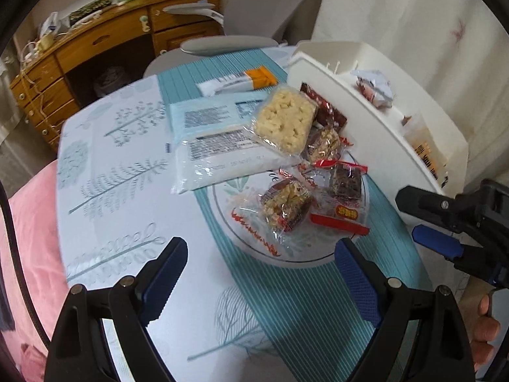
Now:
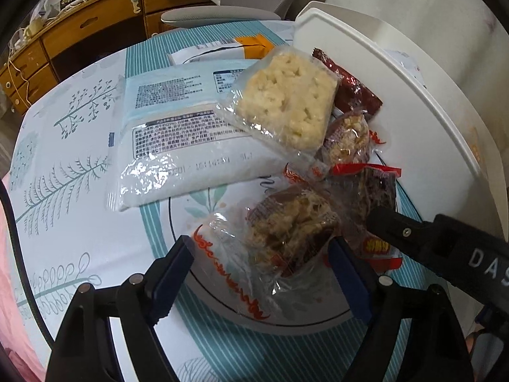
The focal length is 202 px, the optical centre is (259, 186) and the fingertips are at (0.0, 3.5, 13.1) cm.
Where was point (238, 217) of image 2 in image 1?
[256, 194]
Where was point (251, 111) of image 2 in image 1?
[263, 131]
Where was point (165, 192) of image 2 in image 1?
[212, 180]
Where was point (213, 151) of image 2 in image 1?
[240, 155]
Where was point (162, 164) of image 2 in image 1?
[210, 163]
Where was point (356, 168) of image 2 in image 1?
[331, 163]
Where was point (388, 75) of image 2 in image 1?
[350, 101]
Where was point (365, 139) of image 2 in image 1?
[336, 144]
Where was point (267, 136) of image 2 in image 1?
[272, 145]
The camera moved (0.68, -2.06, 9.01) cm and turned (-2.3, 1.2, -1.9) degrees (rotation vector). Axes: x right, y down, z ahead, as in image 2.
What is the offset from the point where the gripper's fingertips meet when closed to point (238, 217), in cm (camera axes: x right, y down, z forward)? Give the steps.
Match in image 1: (256, 194)
Lens distortion: small
Corrected for the turn = (256, 194) rotated by (2.3, -1.2, 1.9) degrees = (252, 186)
Parallax in y = 186 − 217 = -31 px
Pixels from centre = 186 − 186 = 0 px
Depth = (focal length × move down − pixels from centre × move ahead) ÷ parallax = (202 × (-2.06) − 0 × 9.01) ÷ (-31) = (-416.12 − 0) ÷ (-31) = -416.12 ÷ (-31) = 13.4 cm
Right of the camera = (x − centre x) × depth ÷ focal length = (238 − 259) × 13.4 ÷ 202 = -1.4 cm
Down from the camera = (y − centre y) × depth ÷ focal length = (217 − 186) × 13.4 ÷ 202 = 2.1 cm
From the fingertips = (right, down, depth) − fingertips = (-1.4, 2.1, 13.4) − (0.0, 3.5, 13.1) = (-1.4, -1.4, 0.3) cm
Between the fingers? maybe
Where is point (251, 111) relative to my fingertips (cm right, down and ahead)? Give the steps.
Match in image 1: (263, 131)
Lens distortion: too large to triangulate
Depth by eye ≈ 11.2 cm
Right of the camera ≈ -0.4 cm
Down from the camera ≈ -4.4 cm
From the fingertips = (right, down, depth) − fingertips = (-0.4, -4.4, 11.2) − (0.0, 3.5, 13.1) = (-0.4, -7.9, -1.9) cm
Between the fingers? no
